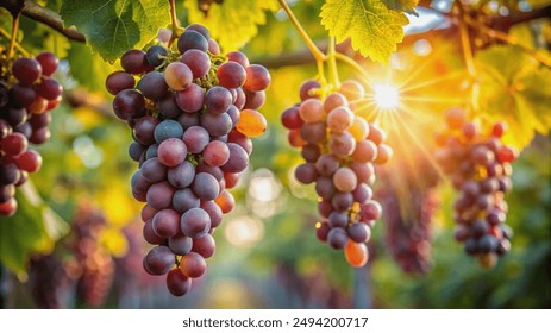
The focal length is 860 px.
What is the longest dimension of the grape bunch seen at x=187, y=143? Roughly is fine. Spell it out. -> Seven inches.
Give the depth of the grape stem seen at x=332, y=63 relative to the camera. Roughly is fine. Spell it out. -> Twenty-eight inches.
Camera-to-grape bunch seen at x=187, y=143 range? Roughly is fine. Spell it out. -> Twenty-three inches.
